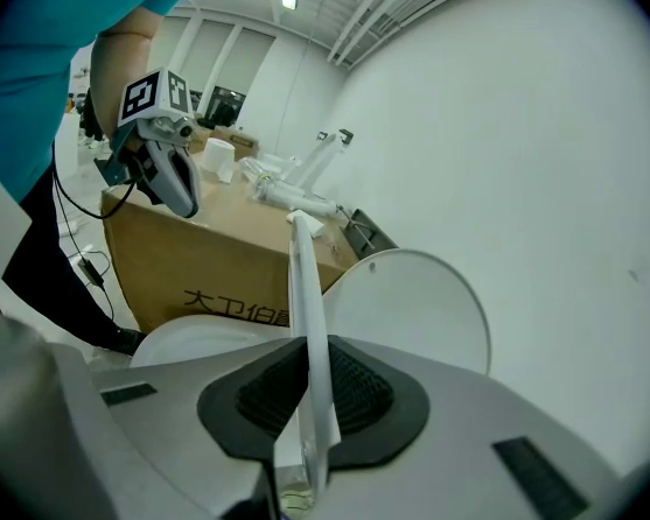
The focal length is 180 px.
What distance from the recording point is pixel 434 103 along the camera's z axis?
549mm

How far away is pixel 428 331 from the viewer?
21.3 cm

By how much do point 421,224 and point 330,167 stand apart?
134.3 cm

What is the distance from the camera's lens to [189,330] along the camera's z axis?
0.365m

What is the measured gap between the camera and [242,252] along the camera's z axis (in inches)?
13.44

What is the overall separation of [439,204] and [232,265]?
61.1cm

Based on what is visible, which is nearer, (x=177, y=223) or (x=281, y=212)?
(x=177, y=223)

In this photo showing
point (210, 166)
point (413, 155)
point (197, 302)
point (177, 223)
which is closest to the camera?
point (177, 223)

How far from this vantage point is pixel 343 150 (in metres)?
1.415

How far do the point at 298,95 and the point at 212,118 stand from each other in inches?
73.17

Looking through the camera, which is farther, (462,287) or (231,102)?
(231,102)

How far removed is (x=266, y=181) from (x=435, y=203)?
574mm

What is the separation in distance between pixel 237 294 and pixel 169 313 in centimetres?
25.6

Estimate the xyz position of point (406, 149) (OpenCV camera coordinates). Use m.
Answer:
(0.379, -0.500, 0.681)

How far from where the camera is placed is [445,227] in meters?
0.459

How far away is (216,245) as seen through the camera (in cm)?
32.0

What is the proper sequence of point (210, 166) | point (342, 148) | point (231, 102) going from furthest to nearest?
1. point (231, 102)
2. point (342, 148)
3. point (210, 166)

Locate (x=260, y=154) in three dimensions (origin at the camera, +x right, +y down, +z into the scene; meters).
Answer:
(-1.303, -2.149, 3.099)

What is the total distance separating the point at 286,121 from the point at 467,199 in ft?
12.055

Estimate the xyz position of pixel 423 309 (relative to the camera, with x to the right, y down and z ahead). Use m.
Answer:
(0.141, 0.072, 0.232)

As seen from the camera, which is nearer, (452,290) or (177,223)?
(452,290)

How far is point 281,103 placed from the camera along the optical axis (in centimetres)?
259.0

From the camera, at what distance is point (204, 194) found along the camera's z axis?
39.0 centimetres
